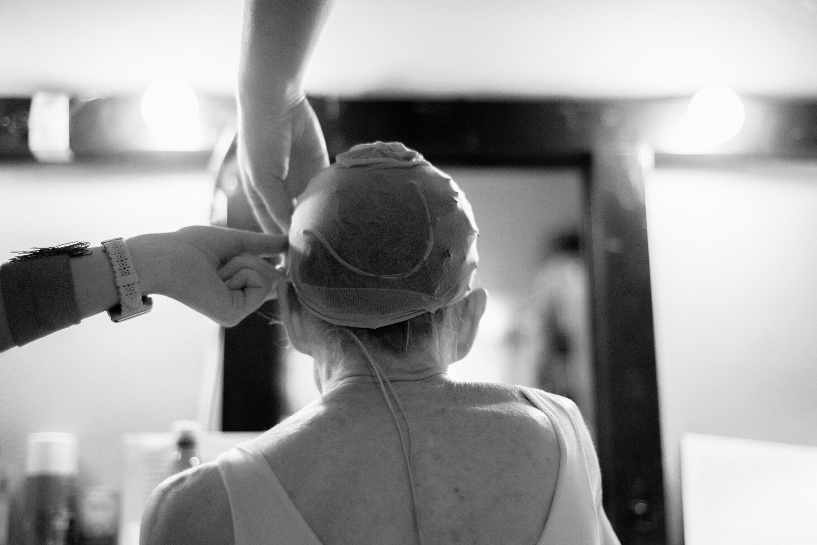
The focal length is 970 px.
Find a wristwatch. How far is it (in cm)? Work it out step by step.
Location: (125, 282)
Endpoints: (114, 238), (133, 317)
Span in the image = √((133 - 114)² + (317 - 238)²) = 81 px
True span ≈ 7.0 cm
Distance = focal length × true span / span in the image = 970 × 7.0 / 81 = 83.8 cm
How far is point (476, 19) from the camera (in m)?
1.20
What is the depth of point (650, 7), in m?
1.19
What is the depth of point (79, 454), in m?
1.22
